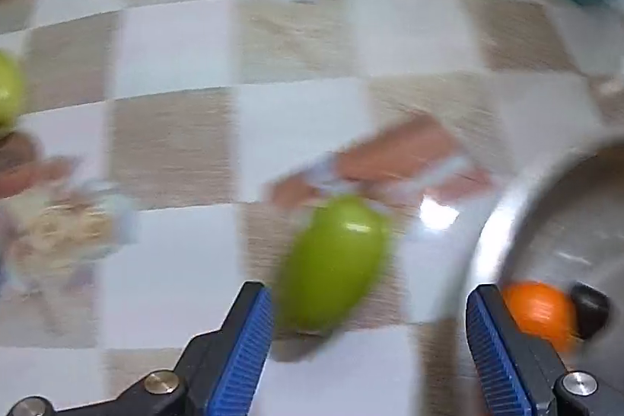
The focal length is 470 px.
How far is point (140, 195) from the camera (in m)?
0.198
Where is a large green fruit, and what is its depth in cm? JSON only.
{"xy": [333, 264], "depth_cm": 16.5}
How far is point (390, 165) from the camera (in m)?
0.221
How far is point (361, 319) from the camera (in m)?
0.189
